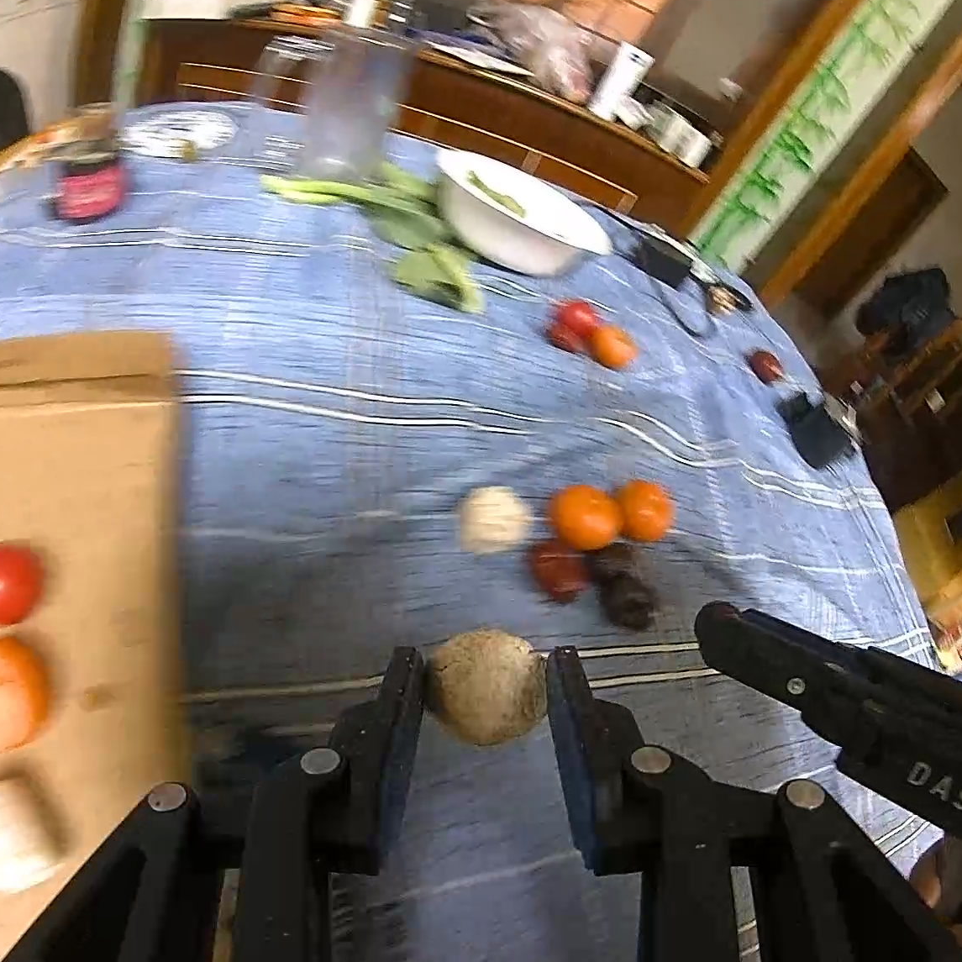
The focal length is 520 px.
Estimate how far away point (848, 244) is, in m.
2.951
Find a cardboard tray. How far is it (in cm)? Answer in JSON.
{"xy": [46, 444], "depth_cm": 16.6}
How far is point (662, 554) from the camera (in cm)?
27.6
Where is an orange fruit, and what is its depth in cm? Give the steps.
Location: (587, 519)
Edge pixels: (550, 517), (620, 517)
Size in pixels = 620 - 550 = 70 px
Actual size ≈ 3.4 cm
Depth = focal length · actual size / size in pixels = 520 · 3.4 / 70 = 25.3 cm
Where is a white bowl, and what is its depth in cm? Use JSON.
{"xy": [540, 243], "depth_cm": 33.2}
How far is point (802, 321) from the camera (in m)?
3.337
